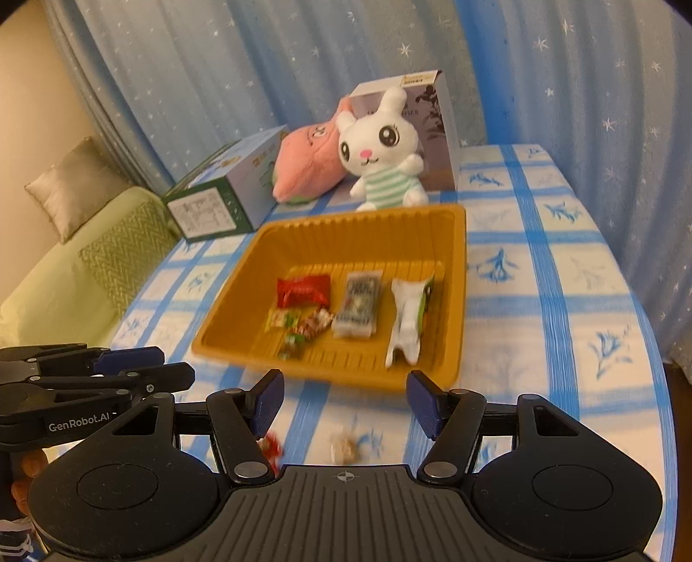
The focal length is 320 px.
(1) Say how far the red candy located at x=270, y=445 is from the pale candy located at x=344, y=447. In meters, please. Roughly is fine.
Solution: 0.08 meters
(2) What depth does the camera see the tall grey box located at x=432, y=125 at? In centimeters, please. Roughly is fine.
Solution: 41 centimeters
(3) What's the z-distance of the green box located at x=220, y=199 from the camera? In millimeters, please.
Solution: 543 millimeters
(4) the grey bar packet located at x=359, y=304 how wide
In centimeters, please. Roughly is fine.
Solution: 4 centimeters
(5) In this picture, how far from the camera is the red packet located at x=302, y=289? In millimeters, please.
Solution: 381 millimeters
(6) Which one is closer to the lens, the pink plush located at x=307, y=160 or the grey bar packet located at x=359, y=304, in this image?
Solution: the grey bar packet
